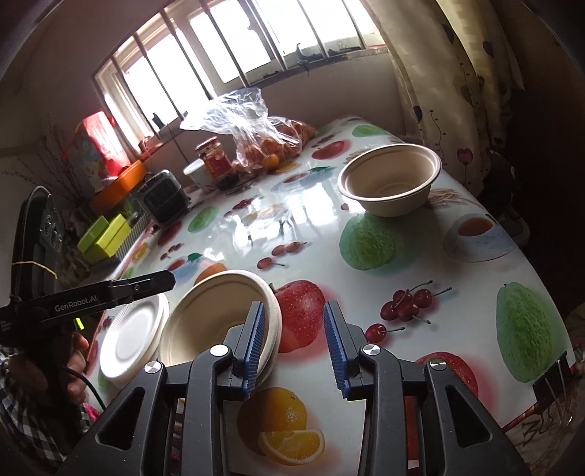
Find the depth of pixel column 173, row 75. Answer: Approximately 21.8 inches.
Give me the depth of pixel column 292, row 302. Answer: 9.0 inches or so.
Estimate the distance that separates pixel column 173, row 75 and pixel column 370, row 140. Answer: 29.2 inches
Pixel column 370, row 140 — depth? Answer: 16.0 inches from the camera.
in the picture how much farther away pixel column 187, row 270 is than pixel column 322, row 438 Answer: Something like 9.1 inches.
How far is pixel column 217, row 69 from me, looking through this camera? Answer: Roughly 23.7 inches.
